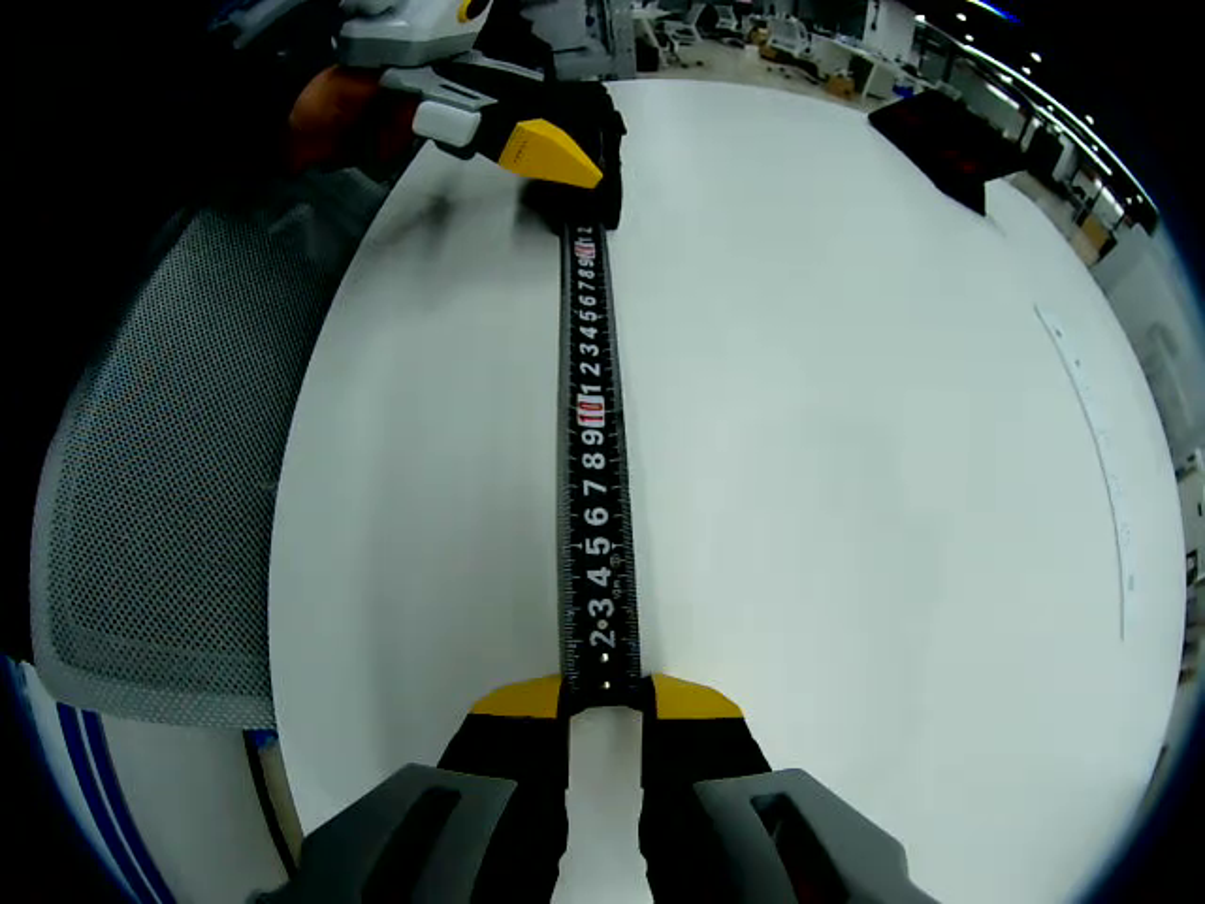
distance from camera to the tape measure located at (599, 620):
11 cm
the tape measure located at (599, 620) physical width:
2 cm
